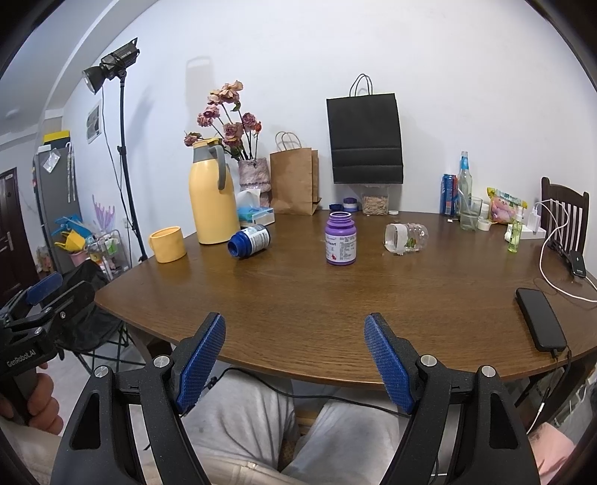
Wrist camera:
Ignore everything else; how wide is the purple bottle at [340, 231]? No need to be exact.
6 cm

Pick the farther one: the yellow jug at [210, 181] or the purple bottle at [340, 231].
the yellow jug

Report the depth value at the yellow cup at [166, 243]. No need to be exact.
54 cm

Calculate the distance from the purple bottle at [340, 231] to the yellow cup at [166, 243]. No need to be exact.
44 cm

